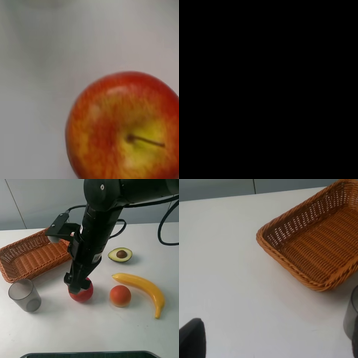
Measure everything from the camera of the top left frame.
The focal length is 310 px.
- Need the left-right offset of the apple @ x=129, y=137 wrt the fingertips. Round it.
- Probably 2 cm right.
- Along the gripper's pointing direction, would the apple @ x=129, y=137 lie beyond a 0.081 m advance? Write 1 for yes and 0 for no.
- 0
